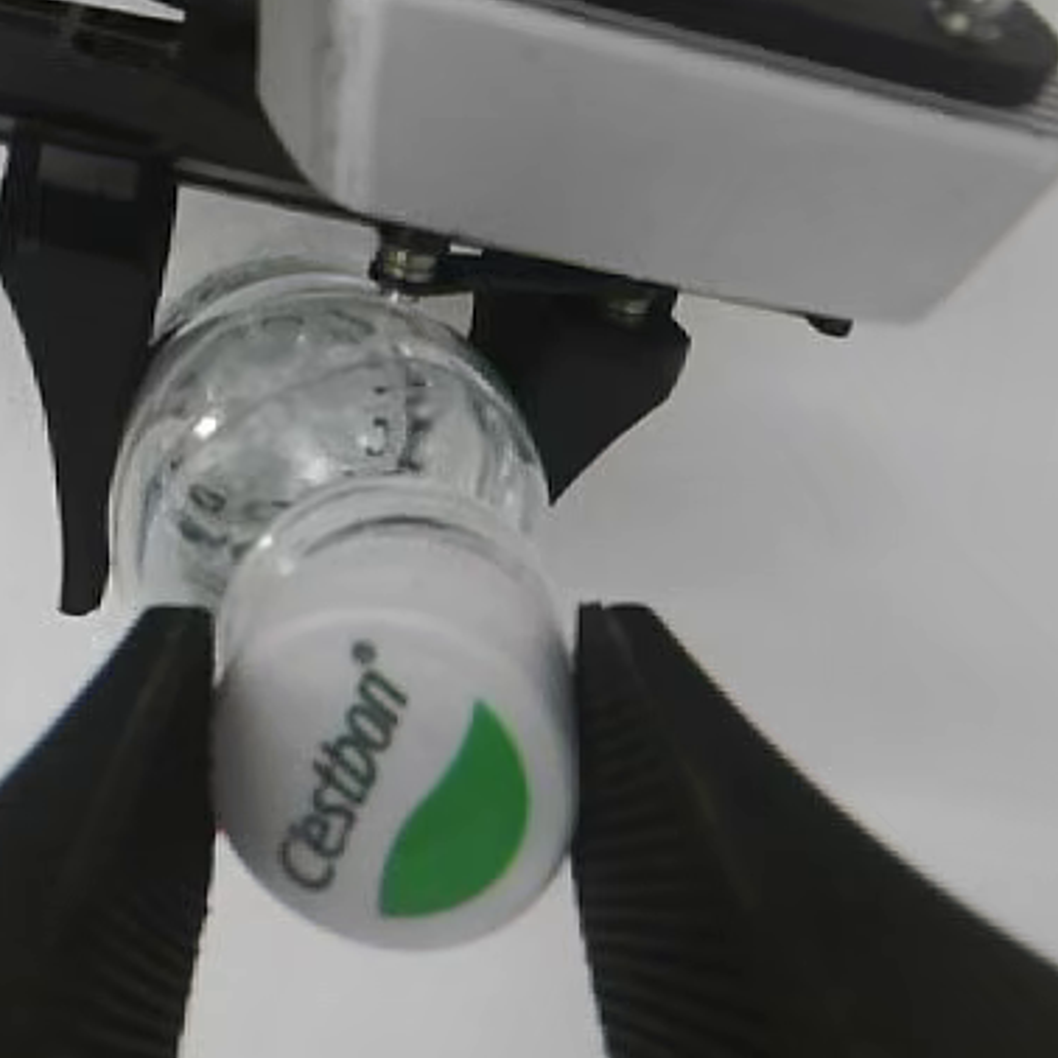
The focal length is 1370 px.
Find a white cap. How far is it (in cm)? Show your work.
Position in the image: (396, 782)
Edges: (394, 535), (394, 947)
Size in pixels = 947 - 535 = 412 px
Physical size ~ 3.4 cm
Depth = focal length * physical size / size in pixels = 1370 * 3.4 / 412 = 11.3 cm
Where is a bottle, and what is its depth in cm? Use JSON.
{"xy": [340, 393], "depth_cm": 17.0}
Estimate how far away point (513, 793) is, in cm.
10.7
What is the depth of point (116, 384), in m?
0.19
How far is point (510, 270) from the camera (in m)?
0.19
